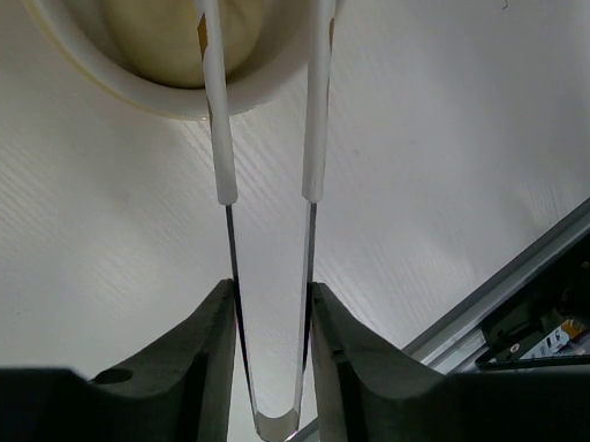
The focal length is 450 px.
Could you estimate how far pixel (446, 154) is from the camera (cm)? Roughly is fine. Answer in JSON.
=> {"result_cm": 29}
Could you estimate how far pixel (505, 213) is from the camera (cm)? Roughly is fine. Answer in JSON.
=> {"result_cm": 33}
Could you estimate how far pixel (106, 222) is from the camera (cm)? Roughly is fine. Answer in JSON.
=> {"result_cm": 22}
